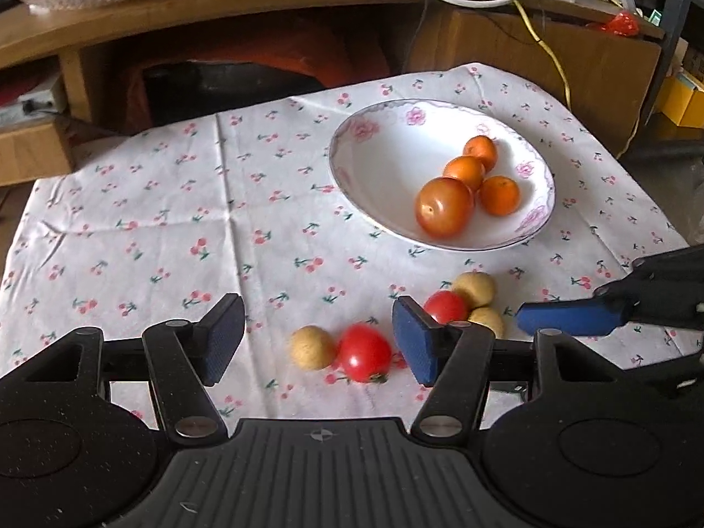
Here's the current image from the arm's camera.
Operator: A slot cut to match the width of the small red tomato seen at (363, 351) is used for the white floral plate seen at (394, 145). Is the slot too wide or too narrow for it?
Robot: Too narrow.
Operator: Claim one: the white floral plate seen at (394, 145) is bigger than the small red tomato seen at (363, 351). Claim two: the small red tomato seen at (363, 351) is bigger than the white floral plate seen at (394, 145). Which claim is false, claim one or claim two?
Robot: Claim two.
